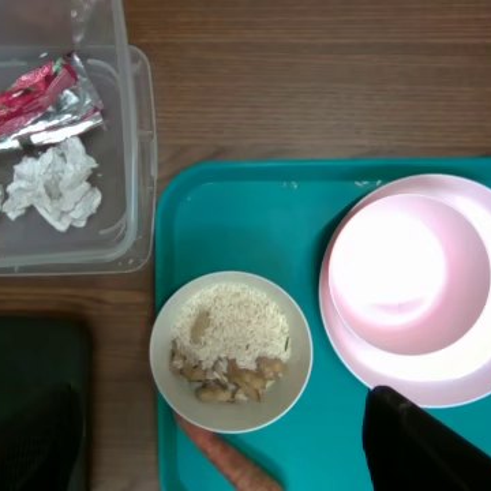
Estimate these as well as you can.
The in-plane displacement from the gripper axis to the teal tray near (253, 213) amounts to 23 mm right and 67 mm down.
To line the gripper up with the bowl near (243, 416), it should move 14 mm right and 194 mm down.
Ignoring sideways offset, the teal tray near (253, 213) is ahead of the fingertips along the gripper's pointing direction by 276 mm.
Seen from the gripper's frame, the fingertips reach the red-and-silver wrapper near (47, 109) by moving 135 mm left, 18 mm up and 276 mm forward.
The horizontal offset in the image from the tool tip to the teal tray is 23 mm right.
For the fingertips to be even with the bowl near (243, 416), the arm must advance 176 mm.
